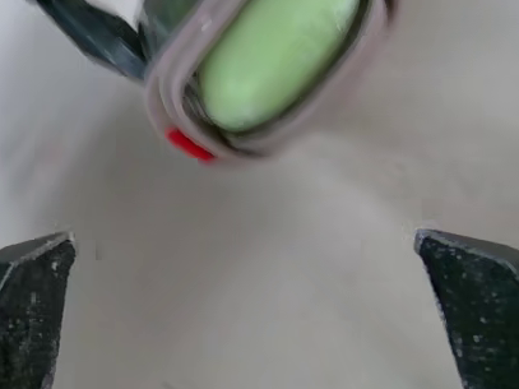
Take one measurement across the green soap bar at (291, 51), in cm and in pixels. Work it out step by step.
Actual span ≈ 2.5 cm
Edge pixels: (240, 13), (321, 73)
Apparent span = √((321 - 240)² + (73 - 13)²) = 101 px
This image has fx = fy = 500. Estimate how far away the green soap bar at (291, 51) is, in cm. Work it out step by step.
Distance from the camera = focal length · actual span / apparent span = 500 · 2.5 / 101 = 12.4 cm
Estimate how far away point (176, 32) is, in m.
0.123
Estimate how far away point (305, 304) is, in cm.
15.7
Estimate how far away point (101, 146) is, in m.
0.251
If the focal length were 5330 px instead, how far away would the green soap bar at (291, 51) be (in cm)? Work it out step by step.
Distance from the camera = focal length · actual span / apparent span = 5330 · 2.5 / 101 = 131.9 cm
